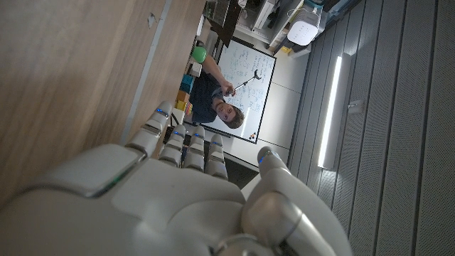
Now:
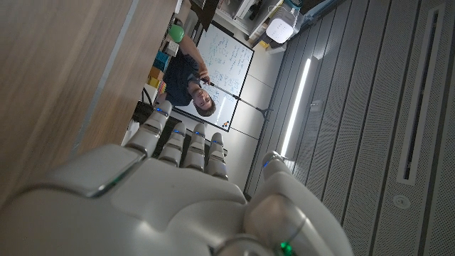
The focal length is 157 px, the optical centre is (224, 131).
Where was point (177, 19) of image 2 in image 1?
[199, 41]
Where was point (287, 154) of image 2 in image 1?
[326, 164]
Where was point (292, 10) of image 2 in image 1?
[314, 9]
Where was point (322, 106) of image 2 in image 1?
[363, 106]
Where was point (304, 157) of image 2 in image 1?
[348, 166]
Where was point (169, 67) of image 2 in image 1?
[194, 87]
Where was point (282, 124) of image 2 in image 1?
[315, 130]
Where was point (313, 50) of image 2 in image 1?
[344, 46]
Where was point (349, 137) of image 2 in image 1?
[406, 139]
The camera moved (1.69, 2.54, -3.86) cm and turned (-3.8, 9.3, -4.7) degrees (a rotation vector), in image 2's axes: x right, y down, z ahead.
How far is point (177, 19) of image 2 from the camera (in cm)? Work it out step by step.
In image 1: (199, 41)
Lens distortion: small, but non-square pixels can throw off triangulation
Depth ~ 85.8 cm
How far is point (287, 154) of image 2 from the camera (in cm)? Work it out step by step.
In image 1: (326, 164)
Lens distortion: small
Without the rotation = (326, 164) rotated by (3.8, -9.3, 4.7) degrees = (290, 157)
Parallax in x = 290 - 287 = 3 px, too small to triangulate
Depth ~ 189.6 cm
